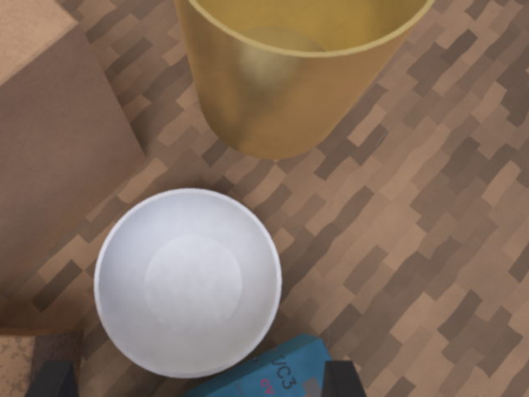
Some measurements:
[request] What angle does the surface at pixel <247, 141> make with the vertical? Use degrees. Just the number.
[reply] 4
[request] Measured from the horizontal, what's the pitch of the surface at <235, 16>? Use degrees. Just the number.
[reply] 86
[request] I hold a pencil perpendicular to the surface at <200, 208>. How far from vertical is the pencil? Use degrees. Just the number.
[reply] 68
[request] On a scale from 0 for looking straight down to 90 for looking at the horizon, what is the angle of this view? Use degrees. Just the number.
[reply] 15
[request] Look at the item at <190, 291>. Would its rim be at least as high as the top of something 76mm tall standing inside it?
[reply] no
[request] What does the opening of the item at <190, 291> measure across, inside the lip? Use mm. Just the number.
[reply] 79
